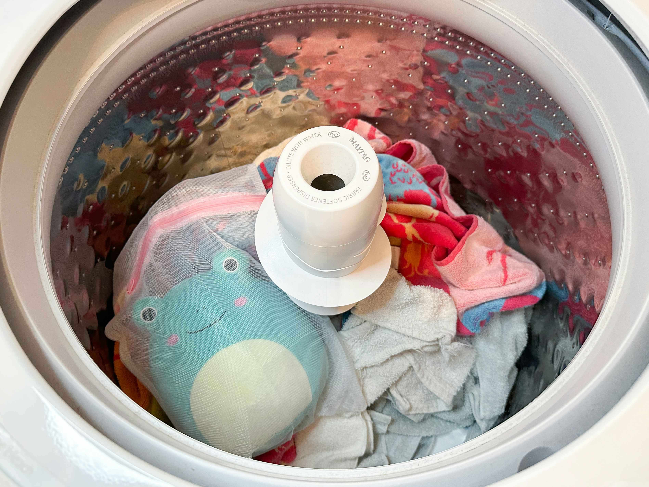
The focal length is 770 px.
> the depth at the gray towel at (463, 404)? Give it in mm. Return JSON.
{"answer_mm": 811}
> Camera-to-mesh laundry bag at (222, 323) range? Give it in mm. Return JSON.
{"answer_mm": 704}
